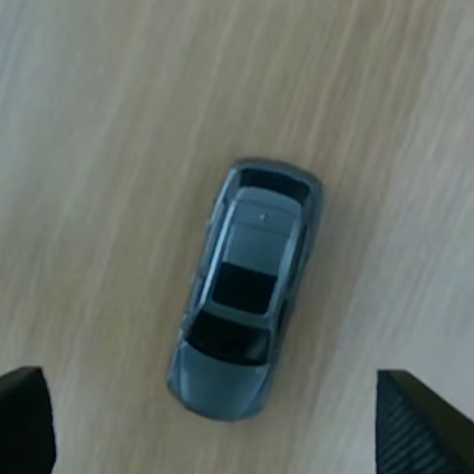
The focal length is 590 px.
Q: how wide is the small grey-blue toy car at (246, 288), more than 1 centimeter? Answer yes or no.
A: yes
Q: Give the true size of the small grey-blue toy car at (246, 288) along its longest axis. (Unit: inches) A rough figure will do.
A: approximately 3 inches
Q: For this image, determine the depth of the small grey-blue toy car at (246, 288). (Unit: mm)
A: approximately 140 millimeters
